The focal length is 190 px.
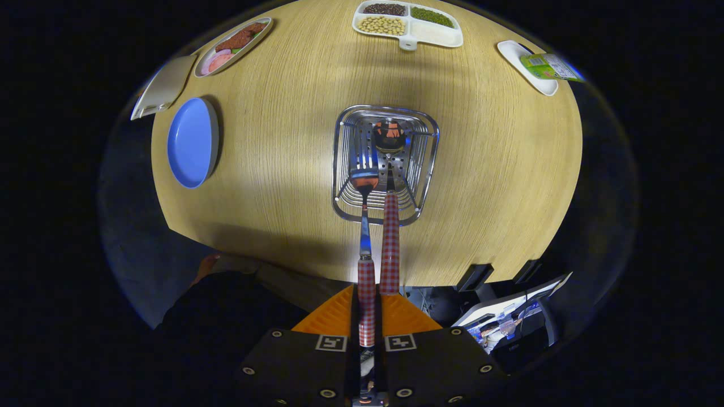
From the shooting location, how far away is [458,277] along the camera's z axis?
309 mm

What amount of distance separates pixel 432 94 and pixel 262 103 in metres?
0.23

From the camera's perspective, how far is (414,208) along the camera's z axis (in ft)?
0.82

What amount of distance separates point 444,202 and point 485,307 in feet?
1.32

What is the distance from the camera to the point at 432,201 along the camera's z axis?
24.3 cm

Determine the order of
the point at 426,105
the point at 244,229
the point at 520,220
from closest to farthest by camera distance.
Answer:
the point at 426,105, the point at 520,220, the point at 244,229

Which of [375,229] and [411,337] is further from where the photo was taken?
[375,229]

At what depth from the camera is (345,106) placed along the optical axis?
20.1 cm

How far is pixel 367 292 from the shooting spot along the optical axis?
0.355ft

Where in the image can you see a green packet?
(540, 66)

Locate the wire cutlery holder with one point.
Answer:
[386, 164]

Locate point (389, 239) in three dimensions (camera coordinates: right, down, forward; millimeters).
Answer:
(20, 31, 135)

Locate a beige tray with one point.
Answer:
(164, 87)

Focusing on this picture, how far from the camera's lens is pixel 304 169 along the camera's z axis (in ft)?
0.81

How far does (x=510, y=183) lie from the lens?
0.21 metres

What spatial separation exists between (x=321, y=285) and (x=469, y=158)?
373 mm

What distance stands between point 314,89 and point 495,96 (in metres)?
0.24

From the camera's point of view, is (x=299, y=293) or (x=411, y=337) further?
(x=299, y=293)

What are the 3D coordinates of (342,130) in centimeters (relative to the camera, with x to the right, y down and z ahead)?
(-2.5, -10.3, 21.2)

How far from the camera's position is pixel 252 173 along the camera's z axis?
260mm
